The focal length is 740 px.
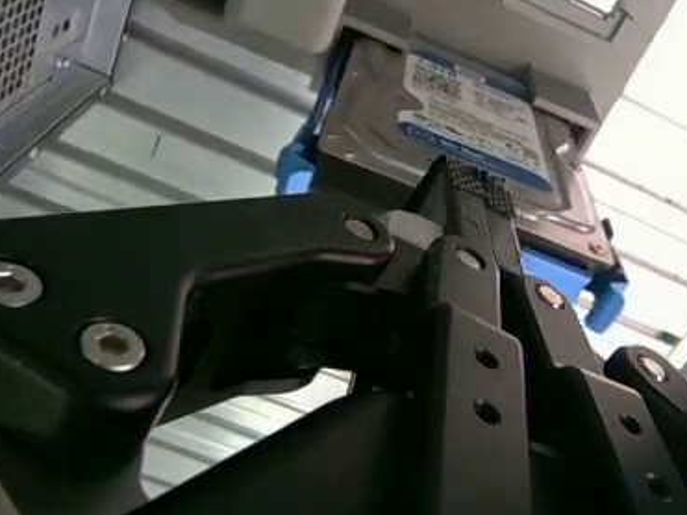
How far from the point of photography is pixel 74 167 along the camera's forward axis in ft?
1.367

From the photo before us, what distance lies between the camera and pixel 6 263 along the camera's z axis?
79 mm

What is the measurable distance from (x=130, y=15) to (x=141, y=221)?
0.304 meters

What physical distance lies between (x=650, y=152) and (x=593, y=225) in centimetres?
15.0

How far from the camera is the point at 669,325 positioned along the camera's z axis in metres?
0.425

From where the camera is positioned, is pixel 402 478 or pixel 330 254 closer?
pixel 402 478

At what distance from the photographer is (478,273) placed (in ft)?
0.389

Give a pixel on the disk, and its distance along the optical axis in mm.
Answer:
(463, 123), 273 mm

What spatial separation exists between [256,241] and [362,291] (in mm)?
19

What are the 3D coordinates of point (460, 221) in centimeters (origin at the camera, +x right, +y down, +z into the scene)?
(2.3, -0.7, 14.0)

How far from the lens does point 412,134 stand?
24.8 centimetres

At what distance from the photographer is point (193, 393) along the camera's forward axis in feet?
0.320

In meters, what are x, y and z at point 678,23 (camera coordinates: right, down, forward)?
(0.158, -0.111, 0.330)

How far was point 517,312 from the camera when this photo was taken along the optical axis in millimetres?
121

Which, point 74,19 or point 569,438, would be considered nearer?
point 569,438

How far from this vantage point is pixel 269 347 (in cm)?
10.7

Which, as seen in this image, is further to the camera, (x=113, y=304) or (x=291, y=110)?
(x=291, y=110)

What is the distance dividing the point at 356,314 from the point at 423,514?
0.047 metres
